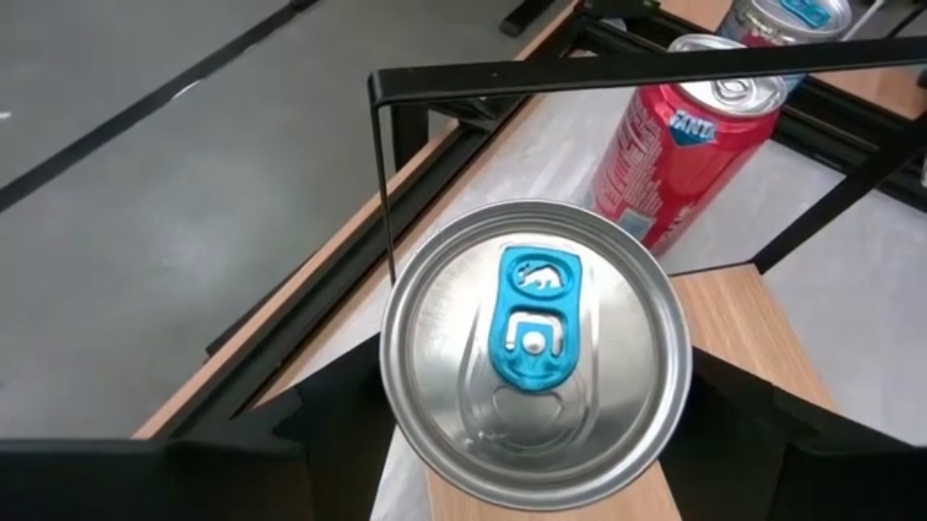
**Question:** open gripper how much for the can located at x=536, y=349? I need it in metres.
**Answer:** Roughly 0.054 metres.

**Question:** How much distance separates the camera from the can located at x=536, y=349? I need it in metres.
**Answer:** Roughly 0.083 metres.

